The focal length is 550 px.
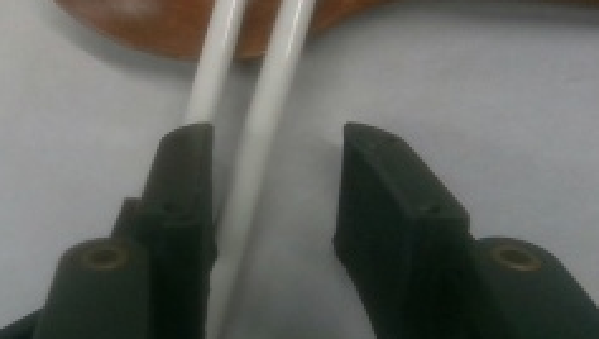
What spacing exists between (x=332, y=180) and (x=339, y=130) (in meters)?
0.011

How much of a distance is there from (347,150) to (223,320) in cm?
5.1

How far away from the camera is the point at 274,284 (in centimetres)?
11.8

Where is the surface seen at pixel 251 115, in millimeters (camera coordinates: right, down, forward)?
(-10, -12, 115)

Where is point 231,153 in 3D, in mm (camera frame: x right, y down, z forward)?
(-15, -4, 119)

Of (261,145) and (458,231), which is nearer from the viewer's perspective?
(458,231)

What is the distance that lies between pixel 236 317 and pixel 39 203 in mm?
51

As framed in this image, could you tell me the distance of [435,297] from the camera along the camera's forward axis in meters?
0.075

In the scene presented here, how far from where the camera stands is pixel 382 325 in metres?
0.081

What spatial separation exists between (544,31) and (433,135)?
0.103 ft

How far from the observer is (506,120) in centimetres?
11.9

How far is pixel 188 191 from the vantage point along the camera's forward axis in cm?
7.3

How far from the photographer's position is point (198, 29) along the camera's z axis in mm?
107

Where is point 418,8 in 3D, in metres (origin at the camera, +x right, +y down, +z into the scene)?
(0.025, -0.034, 0.120)

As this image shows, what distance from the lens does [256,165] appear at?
0.379 ft

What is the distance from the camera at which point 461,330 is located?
7.2 cm

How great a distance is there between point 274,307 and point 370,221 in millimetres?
44

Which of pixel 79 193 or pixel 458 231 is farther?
pixel 79 193

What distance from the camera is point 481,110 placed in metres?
0.119

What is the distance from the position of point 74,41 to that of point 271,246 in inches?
2.55

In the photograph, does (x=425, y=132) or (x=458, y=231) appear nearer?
(x=458, y=231)
